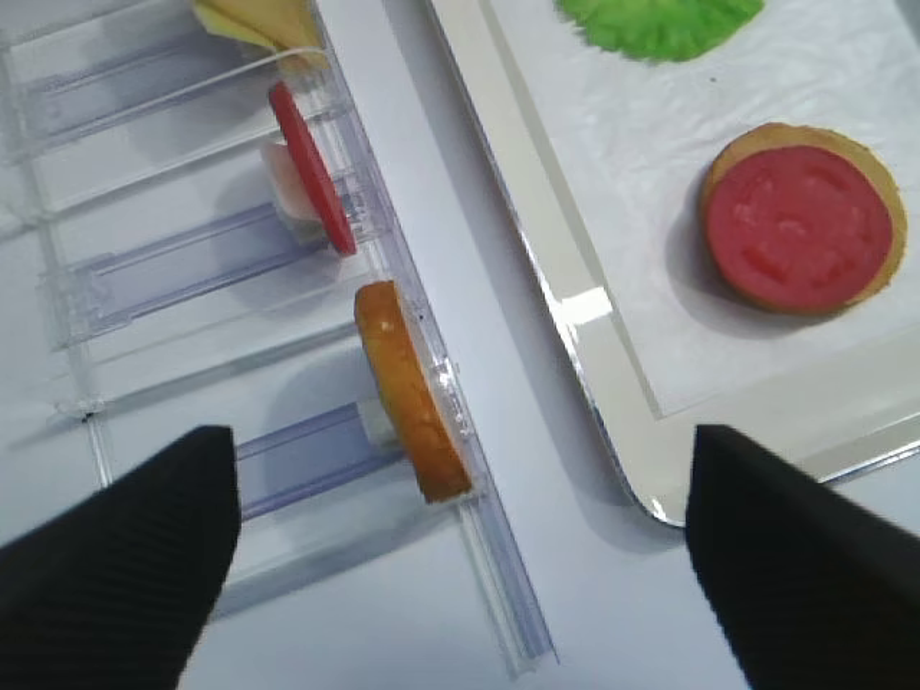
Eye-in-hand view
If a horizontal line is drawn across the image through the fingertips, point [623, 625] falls below it.
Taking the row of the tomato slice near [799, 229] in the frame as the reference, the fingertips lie below it.
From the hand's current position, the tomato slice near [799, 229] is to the right.
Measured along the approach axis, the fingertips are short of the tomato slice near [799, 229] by 0.22 m.
